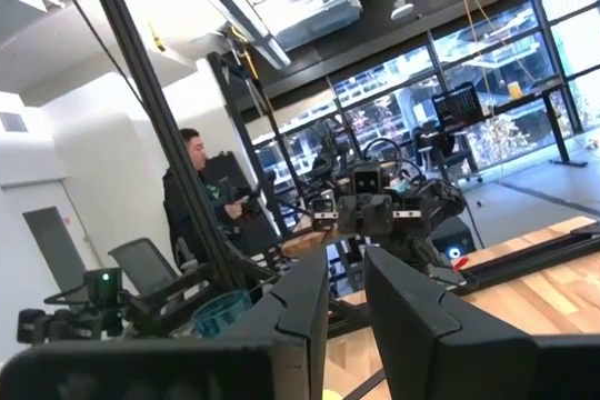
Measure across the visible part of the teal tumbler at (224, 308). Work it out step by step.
True size ≈ 9.2 cm
Endpoints: (197, 329), (247, 293)
Apparent size = √((247 - 197)² + (329 - 293)²) = 62 px
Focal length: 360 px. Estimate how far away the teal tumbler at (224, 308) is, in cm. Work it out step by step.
Distance from the camera = focal length · true size / apparent size = 360 · 9.2 / 62 = 53.4 cm
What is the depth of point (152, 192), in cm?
412.5
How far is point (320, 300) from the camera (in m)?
0.074
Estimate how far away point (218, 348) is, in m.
0.035
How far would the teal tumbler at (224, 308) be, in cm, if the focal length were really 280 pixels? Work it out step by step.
Distance from the camera = focal length · true size / apparent size = 280 · 9.2 / 62 = 41.5 cm
